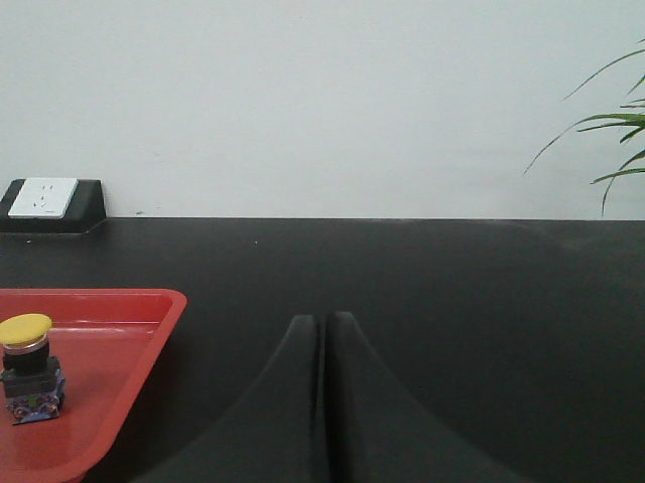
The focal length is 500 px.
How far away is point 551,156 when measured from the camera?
867 millimetres

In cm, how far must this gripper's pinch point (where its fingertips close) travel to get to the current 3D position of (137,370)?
32.1

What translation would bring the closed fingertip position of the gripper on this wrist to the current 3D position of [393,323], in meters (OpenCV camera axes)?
(0.077, 0.075, 0.417)

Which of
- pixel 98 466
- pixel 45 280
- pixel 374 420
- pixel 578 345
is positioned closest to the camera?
pixel 374 420

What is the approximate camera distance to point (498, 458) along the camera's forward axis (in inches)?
14.15

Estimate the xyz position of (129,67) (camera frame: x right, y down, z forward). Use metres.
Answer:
(-0.309, -0.255, 0.811)

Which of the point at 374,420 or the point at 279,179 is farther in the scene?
the point at 279,179

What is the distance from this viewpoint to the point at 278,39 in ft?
2.612

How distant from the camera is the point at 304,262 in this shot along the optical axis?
698mm

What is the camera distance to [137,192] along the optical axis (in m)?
0.883

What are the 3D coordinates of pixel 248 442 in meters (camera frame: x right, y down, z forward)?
(-0.010, 0.029, 0.068)

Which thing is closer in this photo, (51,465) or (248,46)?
(51,465)

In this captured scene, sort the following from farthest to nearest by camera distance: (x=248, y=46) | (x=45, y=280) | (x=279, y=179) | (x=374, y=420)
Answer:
(x=279, y=179), (x=248, y=46), (x=45, y=280), (x=374, y=420)

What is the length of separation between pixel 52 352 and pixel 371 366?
0.480 m

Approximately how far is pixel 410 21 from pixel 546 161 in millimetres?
336

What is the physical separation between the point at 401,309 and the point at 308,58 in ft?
1.477

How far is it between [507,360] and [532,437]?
0.330 ft

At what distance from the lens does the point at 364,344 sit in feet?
0.324

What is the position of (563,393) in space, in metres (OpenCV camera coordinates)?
(0.205, 0.143, 0.428)

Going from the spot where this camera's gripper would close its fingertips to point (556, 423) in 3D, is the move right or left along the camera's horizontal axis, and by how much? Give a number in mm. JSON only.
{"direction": "right", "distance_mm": 183}

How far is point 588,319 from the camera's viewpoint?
1.797 ft

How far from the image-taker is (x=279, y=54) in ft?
2.638

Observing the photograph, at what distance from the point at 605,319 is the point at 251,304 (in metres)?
0.389

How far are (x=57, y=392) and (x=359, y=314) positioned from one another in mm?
298

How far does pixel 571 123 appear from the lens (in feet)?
2.781

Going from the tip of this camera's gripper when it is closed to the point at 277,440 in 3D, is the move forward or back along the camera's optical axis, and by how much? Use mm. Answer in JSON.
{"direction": "back", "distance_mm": 52}

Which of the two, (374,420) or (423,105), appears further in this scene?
(423,105)
